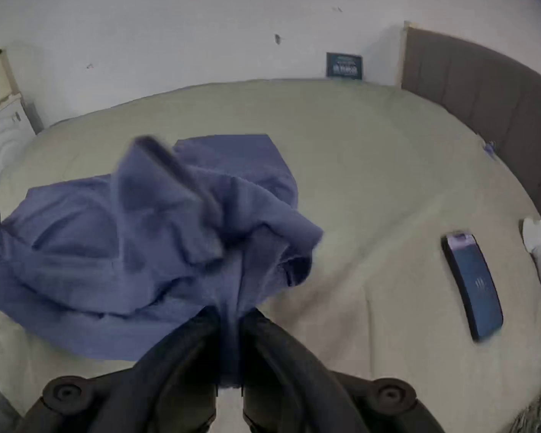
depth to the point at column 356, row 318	20 centimetres
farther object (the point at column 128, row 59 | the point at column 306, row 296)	the point at column 128, row 59
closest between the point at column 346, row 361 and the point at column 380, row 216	the point at column 346, row 361
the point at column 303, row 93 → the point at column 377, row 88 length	36 centimetres
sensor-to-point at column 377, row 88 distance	72 centimetres
